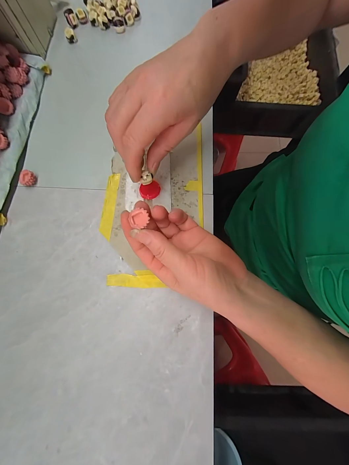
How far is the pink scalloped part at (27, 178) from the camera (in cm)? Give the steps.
Edges: (19, 179), (37, 179)
Actual size ≈ 2.5 cm
Apparent size = 37 - 19 = 18 px
Focal length ≈ 190 px
Depth = focal length · actual size / apparent size = 190 · 2.5 / 18 = 26.4 cm
